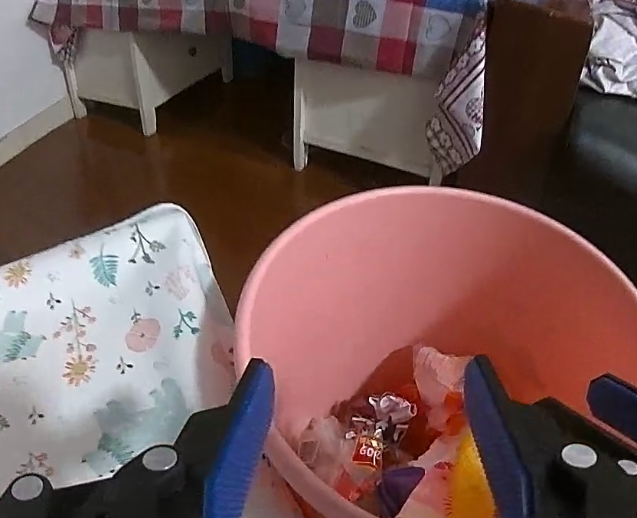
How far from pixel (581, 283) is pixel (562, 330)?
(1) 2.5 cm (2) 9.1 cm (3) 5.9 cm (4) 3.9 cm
4
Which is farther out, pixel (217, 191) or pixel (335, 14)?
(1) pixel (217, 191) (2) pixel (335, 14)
1
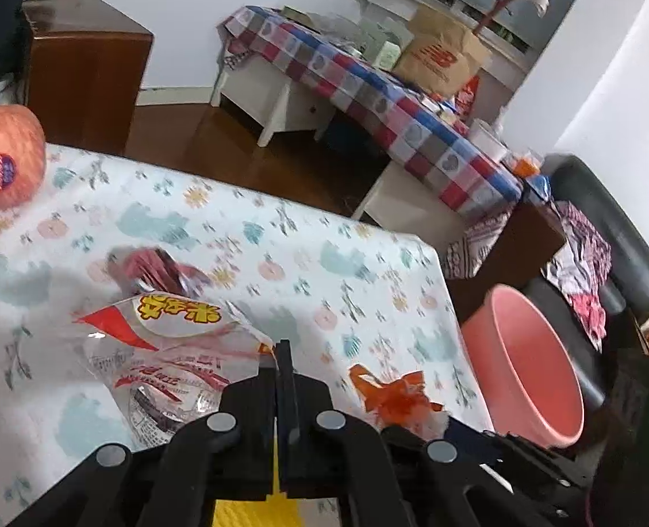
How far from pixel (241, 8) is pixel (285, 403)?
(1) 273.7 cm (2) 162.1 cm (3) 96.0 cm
2
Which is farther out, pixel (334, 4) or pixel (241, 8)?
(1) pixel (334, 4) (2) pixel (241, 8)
1
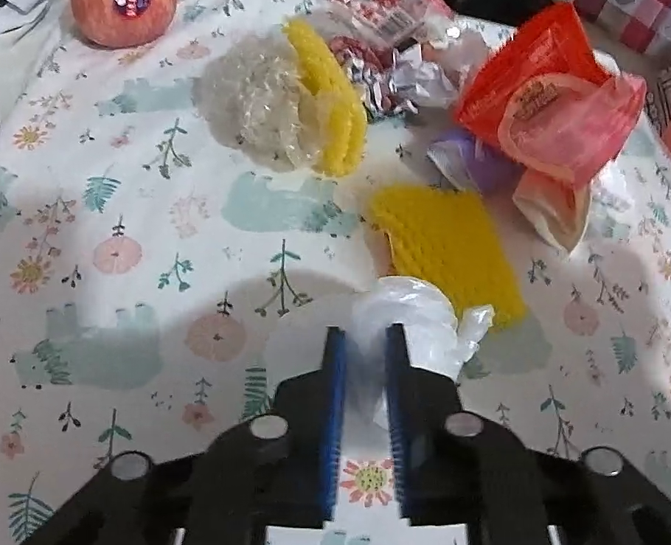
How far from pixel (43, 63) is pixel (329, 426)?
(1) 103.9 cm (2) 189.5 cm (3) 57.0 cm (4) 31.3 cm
4
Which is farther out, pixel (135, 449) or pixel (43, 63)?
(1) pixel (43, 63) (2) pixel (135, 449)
1
